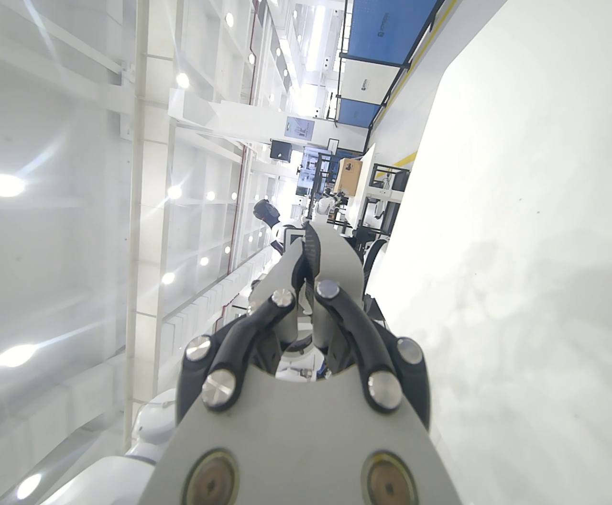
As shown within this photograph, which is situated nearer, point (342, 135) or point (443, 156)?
point (443, 156)

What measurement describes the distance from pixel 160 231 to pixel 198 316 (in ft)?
6.641

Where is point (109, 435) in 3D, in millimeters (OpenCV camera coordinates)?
(-3224, 3015, 3181)

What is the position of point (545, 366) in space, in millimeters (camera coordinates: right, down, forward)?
(174, 101, 166)

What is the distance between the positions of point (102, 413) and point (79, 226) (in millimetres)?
2847

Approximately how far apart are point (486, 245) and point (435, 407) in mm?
225

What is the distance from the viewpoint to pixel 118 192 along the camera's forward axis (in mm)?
2728

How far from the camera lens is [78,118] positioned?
7.316 feet

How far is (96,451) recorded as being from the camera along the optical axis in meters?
2.975

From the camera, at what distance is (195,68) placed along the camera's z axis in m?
3.110

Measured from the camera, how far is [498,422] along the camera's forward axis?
194mm

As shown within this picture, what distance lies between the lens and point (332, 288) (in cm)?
8.6

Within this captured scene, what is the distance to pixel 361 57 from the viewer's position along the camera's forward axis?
3.180m

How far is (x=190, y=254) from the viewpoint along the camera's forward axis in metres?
3.887

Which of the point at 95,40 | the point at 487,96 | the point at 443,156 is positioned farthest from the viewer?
the point at 95,40

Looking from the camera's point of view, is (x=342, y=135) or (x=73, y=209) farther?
(x=342, y=135)

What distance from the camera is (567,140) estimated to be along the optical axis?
0.177 metres

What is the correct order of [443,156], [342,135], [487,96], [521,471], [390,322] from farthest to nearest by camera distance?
[342,135]
[390,322]
[443,156]
[487,96]
[521,471]

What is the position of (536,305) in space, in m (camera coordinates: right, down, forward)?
(0.181, 0.058, 0.180)

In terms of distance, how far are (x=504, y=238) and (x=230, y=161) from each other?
493.7cm

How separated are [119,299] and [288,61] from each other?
5.786 m

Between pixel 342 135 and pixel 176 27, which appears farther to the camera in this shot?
pixel 342 135

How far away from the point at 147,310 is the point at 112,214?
1.374m
